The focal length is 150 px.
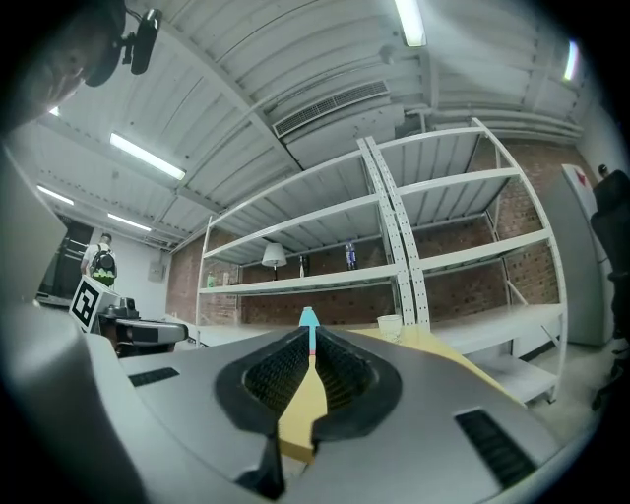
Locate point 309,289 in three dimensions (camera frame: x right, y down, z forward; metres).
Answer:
(-0.022, 0.364, 1.475)

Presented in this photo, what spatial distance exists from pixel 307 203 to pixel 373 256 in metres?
0.845

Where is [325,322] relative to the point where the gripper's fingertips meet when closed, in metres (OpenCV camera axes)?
(0.140, 0.617, 1.269)

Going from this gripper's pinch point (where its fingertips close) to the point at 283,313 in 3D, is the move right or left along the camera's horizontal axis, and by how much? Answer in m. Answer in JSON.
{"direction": "left", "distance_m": 0.320}

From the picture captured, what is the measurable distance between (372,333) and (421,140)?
124.0 cm

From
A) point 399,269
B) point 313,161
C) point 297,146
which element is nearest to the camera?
point 399,269

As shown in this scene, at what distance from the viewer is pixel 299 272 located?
165.9cm

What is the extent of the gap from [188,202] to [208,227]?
1720 mm

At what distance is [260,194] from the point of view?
130.4 cm

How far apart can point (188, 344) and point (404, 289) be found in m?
3.593

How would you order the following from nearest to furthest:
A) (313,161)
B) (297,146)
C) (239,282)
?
(297,146) → (313,161) → (239,282)

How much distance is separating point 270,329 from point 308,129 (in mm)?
2170

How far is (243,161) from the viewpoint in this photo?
1.936 metres

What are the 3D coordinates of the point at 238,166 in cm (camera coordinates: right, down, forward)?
(-115.1, -137.5, 201.1)

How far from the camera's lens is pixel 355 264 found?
0.866 m

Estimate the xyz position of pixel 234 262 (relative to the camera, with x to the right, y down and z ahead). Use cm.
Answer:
(-105.1, 11.5, 189.8)

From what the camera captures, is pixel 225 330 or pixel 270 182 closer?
pixel 225 330

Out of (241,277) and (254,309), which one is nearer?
(254,309)

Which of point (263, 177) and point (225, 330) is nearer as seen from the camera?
point (225, 330)

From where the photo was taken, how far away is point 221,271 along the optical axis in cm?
235.5

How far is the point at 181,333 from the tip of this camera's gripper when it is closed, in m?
0.191

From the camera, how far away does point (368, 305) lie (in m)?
1.236

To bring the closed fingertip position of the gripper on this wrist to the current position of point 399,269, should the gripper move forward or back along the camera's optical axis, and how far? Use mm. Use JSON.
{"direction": "forward", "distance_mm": 528}

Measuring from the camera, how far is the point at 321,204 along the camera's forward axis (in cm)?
152.1

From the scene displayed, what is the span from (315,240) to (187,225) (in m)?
4.044

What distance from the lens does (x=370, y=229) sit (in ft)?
4.037

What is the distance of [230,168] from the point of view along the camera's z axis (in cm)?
201.9
